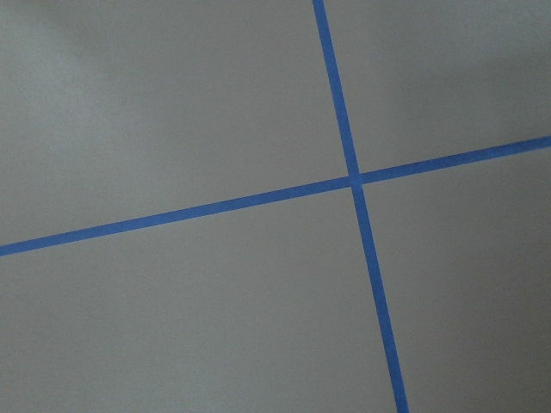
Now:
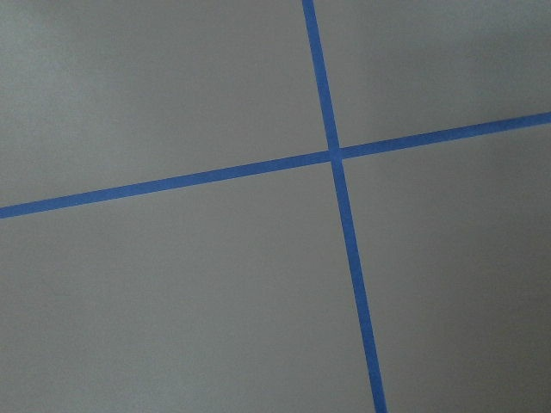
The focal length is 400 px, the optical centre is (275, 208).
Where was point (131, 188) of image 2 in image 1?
[161, 217]
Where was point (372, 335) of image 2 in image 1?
[397, 358]
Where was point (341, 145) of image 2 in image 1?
[361, 171]
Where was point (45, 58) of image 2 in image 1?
[80, 97]
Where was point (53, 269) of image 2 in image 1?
[91, 295]
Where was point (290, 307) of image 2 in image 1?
[315, 330]
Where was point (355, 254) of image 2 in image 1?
[378, 277]
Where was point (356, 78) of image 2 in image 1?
[374, 105]
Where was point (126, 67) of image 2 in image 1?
[155, 103]
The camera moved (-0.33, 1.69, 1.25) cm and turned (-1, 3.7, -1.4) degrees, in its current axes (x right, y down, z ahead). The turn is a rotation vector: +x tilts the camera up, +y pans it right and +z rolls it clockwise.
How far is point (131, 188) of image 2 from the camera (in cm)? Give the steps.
Same point in image 1: (161, 217)
Lens distortion: small
Corrected for the turn = (161, 217) rotated by (1, -3.7, 1.4) degrees = (132, 207)
Shift in y = 207 - 188 = 19 px
Pixels from centre = 207 - 208 = -1 px
Depth = (focal length · move down - pixels from centre · move ahead) / shift = (400 · 1.69 - (-1) · 1.25) / 19 = (676 - (-1.25)) / 19 = 677.25 / 19 = 35.6 cm
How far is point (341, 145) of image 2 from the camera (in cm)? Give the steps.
Same point in image 1: (361, 171)
Lens distortion: small
Corrected for the turn = (361, 171) rotated by (1, -3.7, 1.4) degrees = (335, 166)
Shift in y = 166 - 145 = 21 px
Pixels from centre = 166 - 208 = -42 px
Depth = (focal length · move down - pixels from centre · move ahead) / shift = (400 · 1.69 - (-42) · 1.25) / 21 = (676 - (-52.5)) / 21 = 728.5 / 21 = 34.7 cm
